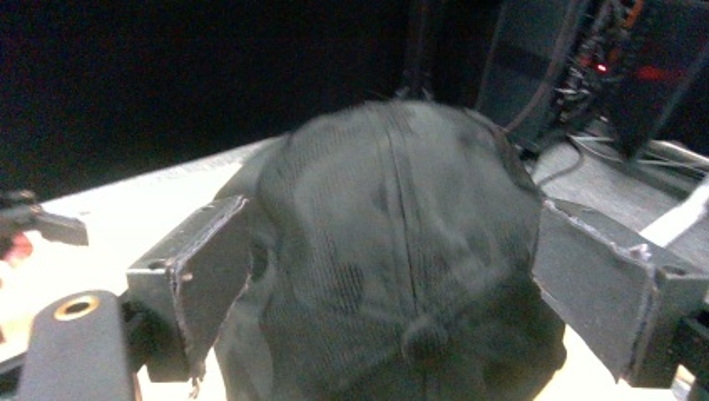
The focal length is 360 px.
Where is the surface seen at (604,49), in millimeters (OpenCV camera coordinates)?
(1128, -680, 1623)

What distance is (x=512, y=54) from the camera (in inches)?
55.09

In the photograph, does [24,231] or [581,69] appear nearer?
[24,231]

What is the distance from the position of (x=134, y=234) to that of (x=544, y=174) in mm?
1602

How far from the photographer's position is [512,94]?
4.914ft

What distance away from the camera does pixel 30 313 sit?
0.364 meters

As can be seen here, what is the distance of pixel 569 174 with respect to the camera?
1.600m

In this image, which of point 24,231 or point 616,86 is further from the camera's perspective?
point 616,86

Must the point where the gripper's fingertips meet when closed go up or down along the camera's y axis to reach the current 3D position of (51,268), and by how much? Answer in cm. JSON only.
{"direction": "down", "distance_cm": 7.0}

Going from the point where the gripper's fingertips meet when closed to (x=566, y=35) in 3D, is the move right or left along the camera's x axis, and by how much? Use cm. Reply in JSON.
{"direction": "right", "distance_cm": 72.5}

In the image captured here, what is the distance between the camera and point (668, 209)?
4.708 feet

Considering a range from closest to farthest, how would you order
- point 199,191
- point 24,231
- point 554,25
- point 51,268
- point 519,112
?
point 24,231, point 51,268, point 199,191, point 554,25, point 519,112

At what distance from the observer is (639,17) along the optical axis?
5.094ft

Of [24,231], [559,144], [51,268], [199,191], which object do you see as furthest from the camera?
[559,144]

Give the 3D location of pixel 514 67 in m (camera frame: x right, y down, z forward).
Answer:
(0.633, -0.524, 1.430)

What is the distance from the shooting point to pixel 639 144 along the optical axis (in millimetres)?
1431

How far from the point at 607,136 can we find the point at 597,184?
41.9 centimetres

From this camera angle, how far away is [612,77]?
1.631m

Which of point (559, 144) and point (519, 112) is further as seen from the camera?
point (559, 144)

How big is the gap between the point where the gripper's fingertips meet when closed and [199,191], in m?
0.462

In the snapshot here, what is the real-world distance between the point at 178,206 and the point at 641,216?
163.7 cm

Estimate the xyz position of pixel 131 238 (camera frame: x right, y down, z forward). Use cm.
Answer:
(-27.2, 4.7, 44.2)

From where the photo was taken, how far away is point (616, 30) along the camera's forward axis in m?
1.597

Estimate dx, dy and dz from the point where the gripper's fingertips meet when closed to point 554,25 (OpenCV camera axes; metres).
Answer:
(0.683, -0.609, 1.132)

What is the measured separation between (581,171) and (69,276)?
5.959ft

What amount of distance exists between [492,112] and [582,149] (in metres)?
0.539

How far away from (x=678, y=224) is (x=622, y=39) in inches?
33.97
